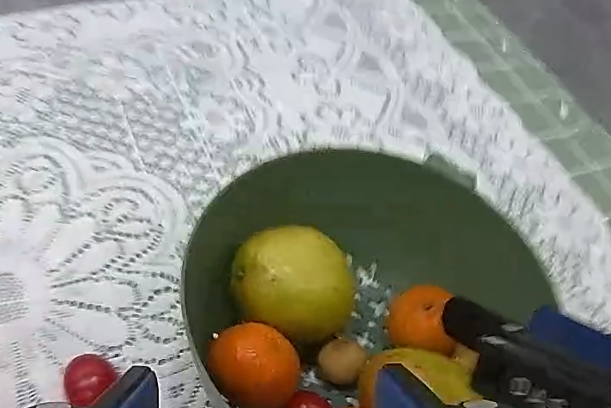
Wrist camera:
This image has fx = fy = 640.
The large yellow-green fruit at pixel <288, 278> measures 3 inches across.
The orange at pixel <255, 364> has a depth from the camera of 12 inches.
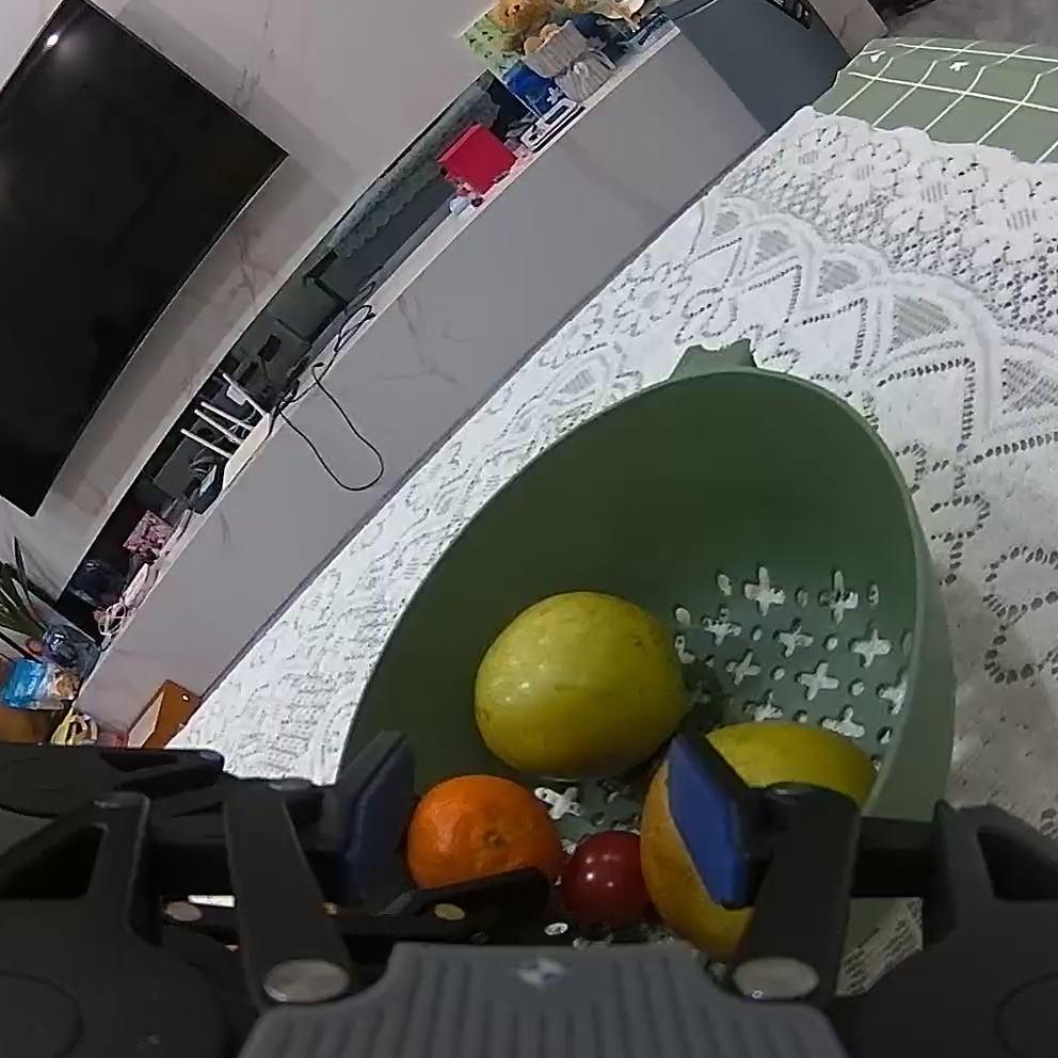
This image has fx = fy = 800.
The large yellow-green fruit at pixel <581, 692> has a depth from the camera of 10 inches.
